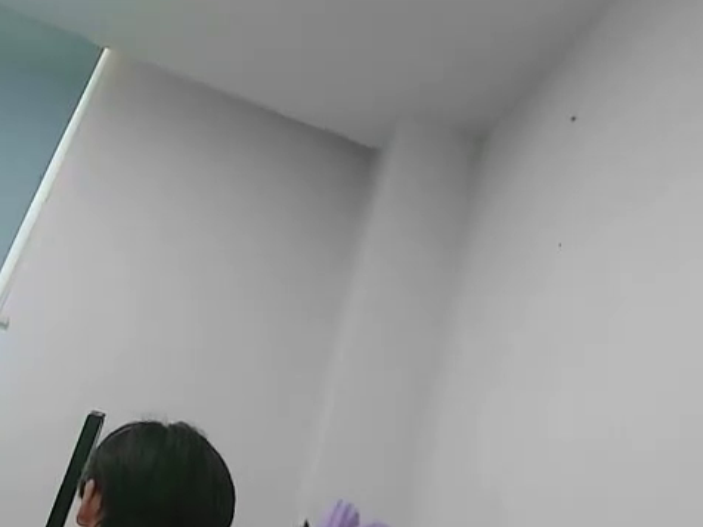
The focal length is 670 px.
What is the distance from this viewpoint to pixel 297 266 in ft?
7.695

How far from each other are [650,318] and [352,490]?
3.387 ft

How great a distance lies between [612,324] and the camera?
1278mm

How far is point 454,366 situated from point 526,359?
389 millimetres

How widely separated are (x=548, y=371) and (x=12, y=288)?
1621 millimetres

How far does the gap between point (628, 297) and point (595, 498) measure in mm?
372

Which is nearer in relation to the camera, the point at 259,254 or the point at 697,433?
the point at 697,433

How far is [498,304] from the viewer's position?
5.816 ft

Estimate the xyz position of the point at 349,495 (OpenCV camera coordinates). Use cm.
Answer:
(-0.6, 65.5, 187.6)

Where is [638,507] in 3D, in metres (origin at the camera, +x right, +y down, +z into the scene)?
(0.453, 0.385, 1.049)

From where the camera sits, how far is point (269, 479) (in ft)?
6.762

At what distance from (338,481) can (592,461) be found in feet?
2.883

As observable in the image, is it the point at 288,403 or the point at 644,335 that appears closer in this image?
the point at 644,335

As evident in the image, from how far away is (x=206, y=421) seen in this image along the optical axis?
6.852 feet

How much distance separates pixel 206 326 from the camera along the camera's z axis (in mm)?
2196

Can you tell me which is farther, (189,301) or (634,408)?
(189,301)

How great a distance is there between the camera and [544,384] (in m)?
1.431

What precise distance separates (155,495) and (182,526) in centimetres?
4.7

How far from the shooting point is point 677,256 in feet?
3.831

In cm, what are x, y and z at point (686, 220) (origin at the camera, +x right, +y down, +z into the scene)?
(58.5, -7.5, 118.1)

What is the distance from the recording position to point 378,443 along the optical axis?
192.7 cm
